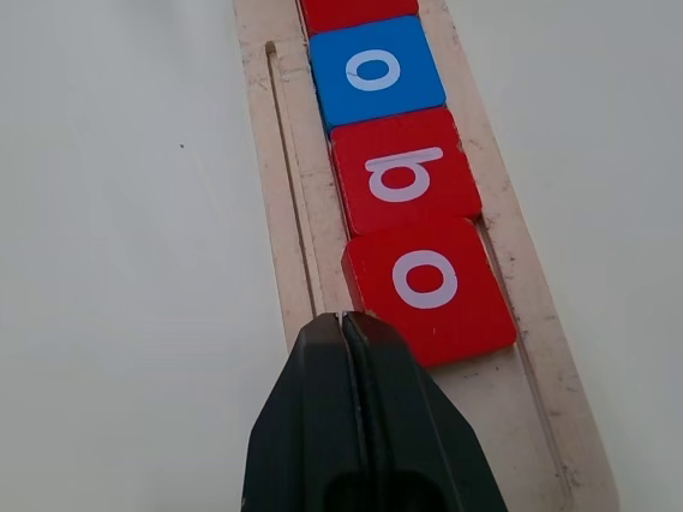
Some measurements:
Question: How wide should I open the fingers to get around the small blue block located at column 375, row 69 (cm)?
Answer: 3.2 cm.

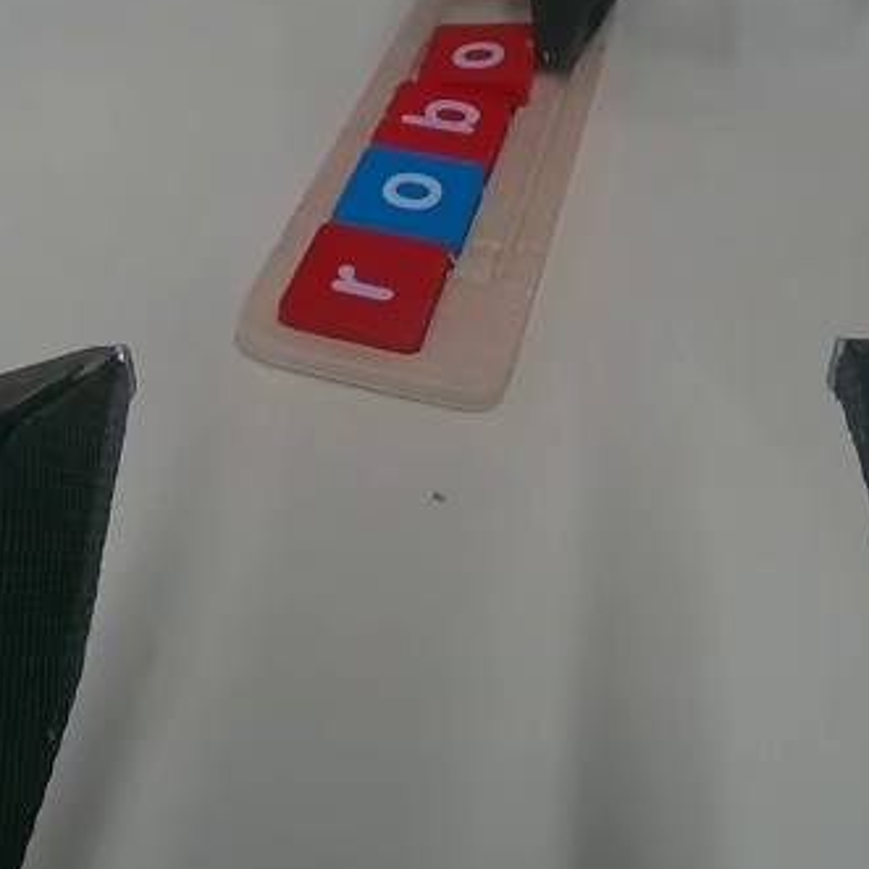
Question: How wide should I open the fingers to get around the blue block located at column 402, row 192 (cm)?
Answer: 3.4 cm.

